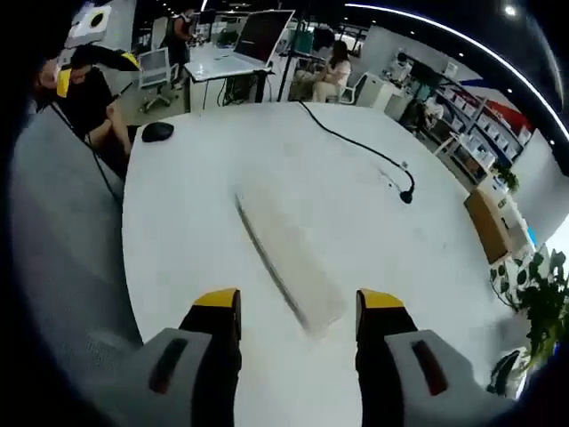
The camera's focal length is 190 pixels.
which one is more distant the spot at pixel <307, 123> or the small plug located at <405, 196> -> spot at pixel <307, 123>
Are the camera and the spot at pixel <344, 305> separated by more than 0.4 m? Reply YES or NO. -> NO
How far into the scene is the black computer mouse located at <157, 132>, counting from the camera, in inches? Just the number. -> 14.0
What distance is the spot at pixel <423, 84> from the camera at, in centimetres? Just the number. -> 260.7
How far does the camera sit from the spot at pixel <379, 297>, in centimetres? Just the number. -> 8.9
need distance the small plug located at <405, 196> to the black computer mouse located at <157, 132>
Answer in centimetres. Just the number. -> 64.8
